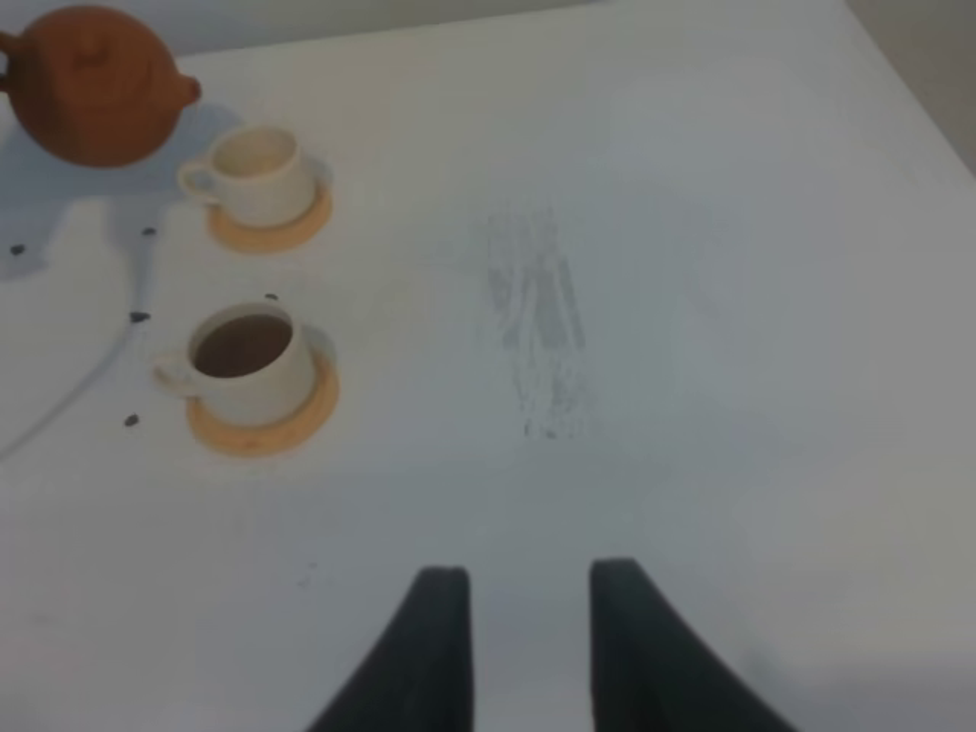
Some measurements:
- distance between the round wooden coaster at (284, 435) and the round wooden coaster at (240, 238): 15 cm.
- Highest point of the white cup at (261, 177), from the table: 4 cm.
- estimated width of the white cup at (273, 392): 6 cm.
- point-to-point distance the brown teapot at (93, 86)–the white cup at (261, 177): 9 cm.
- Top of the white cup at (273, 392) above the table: 4 cm.
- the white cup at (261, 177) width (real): 6 cm.
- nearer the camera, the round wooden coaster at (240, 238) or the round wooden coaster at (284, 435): The round wooden coaster at (284, 435).
